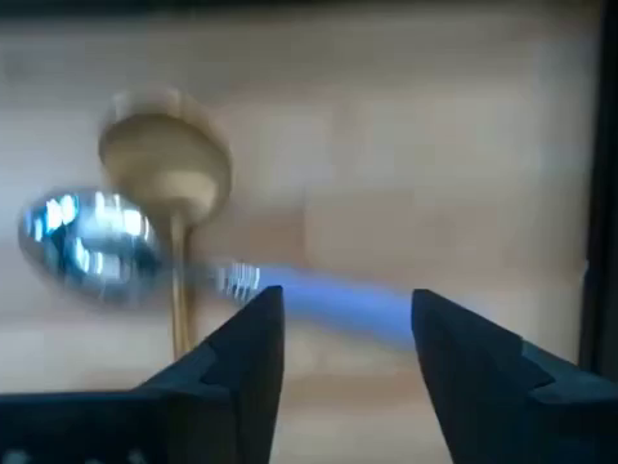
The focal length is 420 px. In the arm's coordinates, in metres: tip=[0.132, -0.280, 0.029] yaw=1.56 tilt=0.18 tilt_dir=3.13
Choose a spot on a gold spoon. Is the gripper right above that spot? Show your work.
Gold spoon: at (165, 168)
Going straight down, the gripper lands at: (349, 263)
Gap right in the picture ≈ -0.059 m
Gap up in the picture ≈ 0.034 m
Picture right, in the arm's axes = (cos(yaw), sin(yaw)) = (cos(1.56), sin(1.56)) = (0.011, 1.000)
Picture up, in the arm's axes = (-sin(yaw), cos(yaw)) = (-1.000, 0.011)
Move = gap right × picture right + gap up × picture up = -0.059 × (0.011, 1.000) + 0.034 × (-1.000, 0.011) = (-0.035, -0.059) m
Goal = tip + move = (0.132, -0.280) + (-0.035, -0.059) = (0.097, -0.339) m
Length of the move = √((-0.035)² + (-0.059)²) = 0.069 m
Lined up (within 0.02 m)? 0.069 ≥ 0.02, so no
